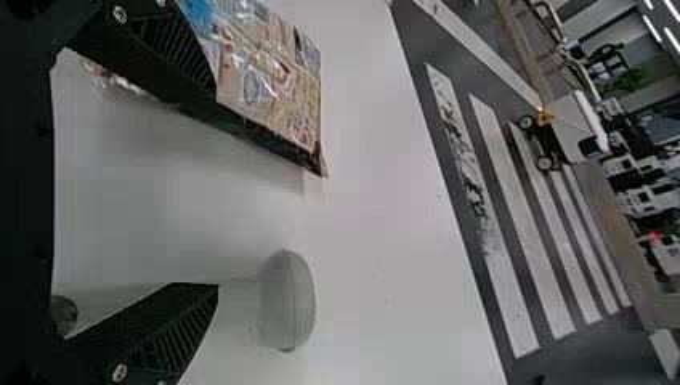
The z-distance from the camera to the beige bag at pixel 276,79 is 0.31 m.
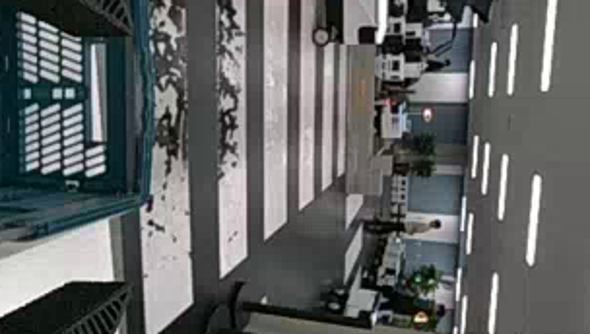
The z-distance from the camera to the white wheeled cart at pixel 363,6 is 4.06 m.
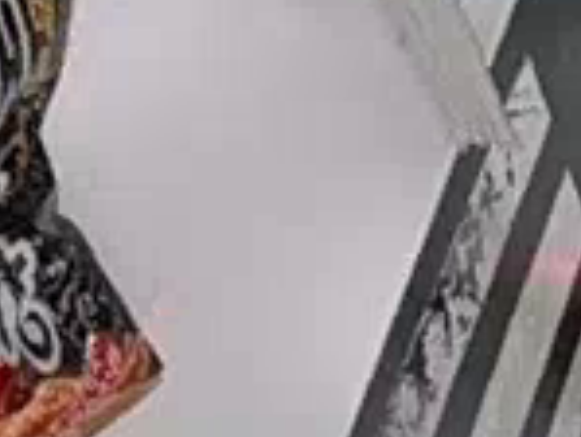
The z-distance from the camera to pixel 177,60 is 0.40 m.
